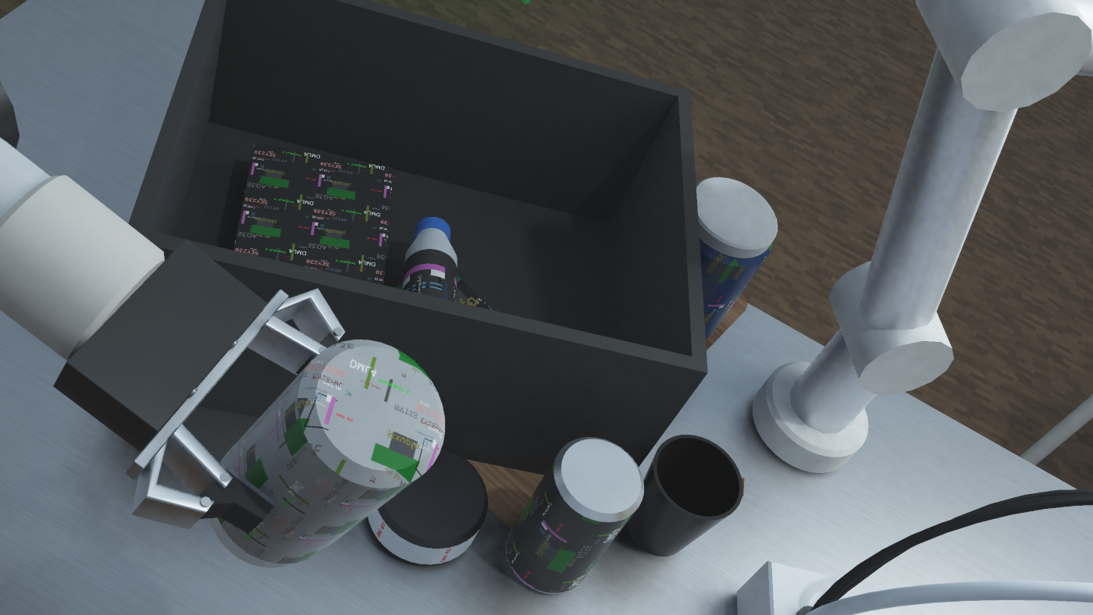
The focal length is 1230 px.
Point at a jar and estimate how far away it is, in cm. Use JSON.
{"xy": [334, 449], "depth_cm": 53.2}
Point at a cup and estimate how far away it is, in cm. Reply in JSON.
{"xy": [692, 488], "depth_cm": 97.0}
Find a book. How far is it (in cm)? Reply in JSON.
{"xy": [316, 212], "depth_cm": 100.6}
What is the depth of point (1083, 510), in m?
1.14
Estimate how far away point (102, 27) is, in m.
1.12
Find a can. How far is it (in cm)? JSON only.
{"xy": [434, 513], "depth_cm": 88.1}
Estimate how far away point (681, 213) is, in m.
0.96
